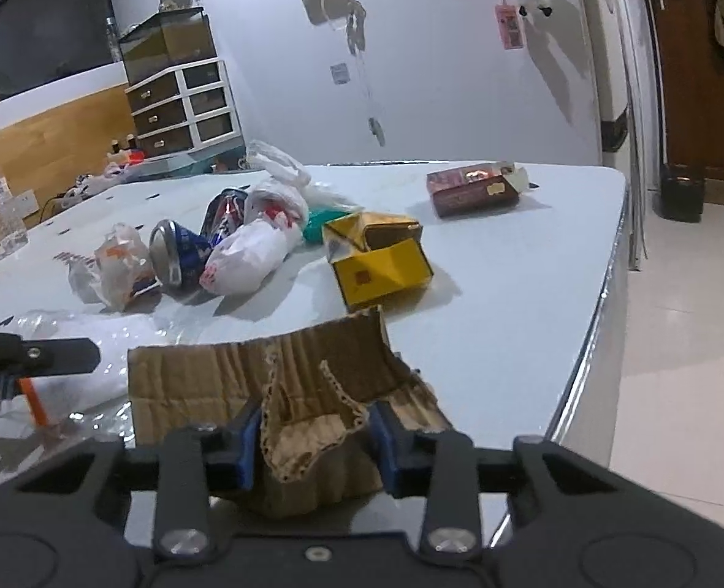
Need the closer of the point at (244, 332) and the point at (701, 351) to the camera. point at (244, 332)
depth of the point at (185, 22)
I need it in m. Number only. 1.22
What's the depth of the point at (680, 207) in this frame in m? Number only. 1.87
Report the depth value at the point at (704, 233). I need it in m. Number only. 1.73
How far from the camera would you say the point at (245, 134) is in m? Number only. 1.47
What depth would a depth sensor at the camera report for the point at (87, 133) in m? Number only. 1.48
Between the point at (680, 207) and the point at (244, 332), what's the distance in m? Number only. 2.37
Distance, the point at (185, 22) to the point at (245, 134) in m? Number only. 0.45
